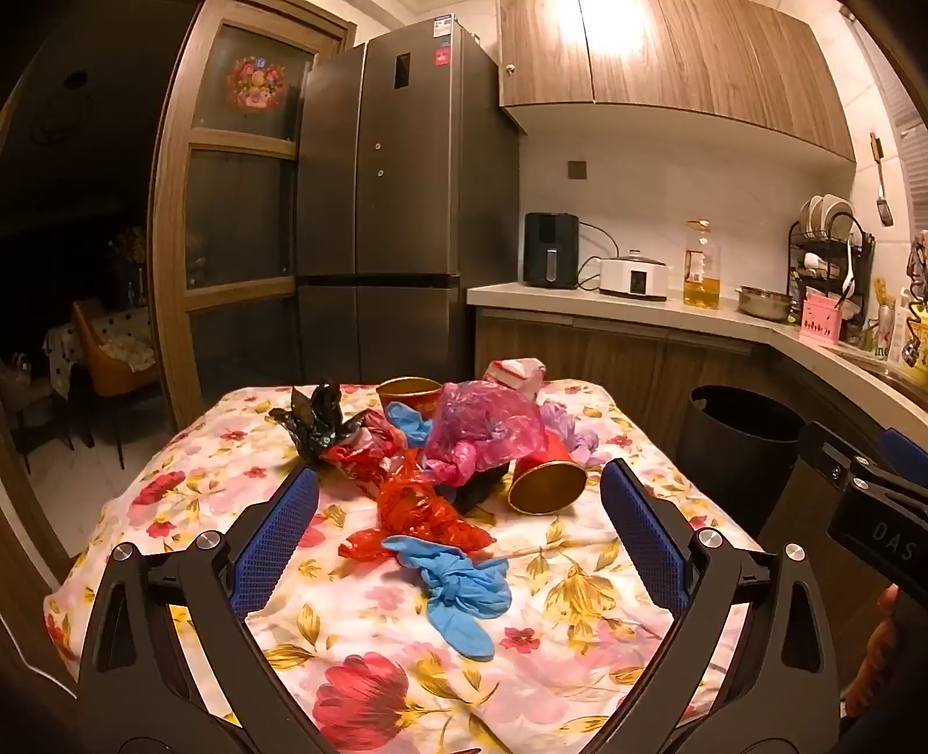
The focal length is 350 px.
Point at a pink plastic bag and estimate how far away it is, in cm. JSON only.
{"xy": [485, 425], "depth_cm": 32.6}
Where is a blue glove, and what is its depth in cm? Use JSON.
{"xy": [462, 590], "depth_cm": 23.3}
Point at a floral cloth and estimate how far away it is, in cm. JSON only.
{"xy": [349, 640], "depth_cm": 18.5}
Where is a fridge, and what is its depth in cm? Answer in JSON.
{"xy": [407, 169], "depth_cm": 95.6}
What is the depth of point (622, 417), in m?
0.576
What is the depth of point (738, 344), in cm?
79.8
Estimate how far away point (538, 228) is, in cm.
126.3
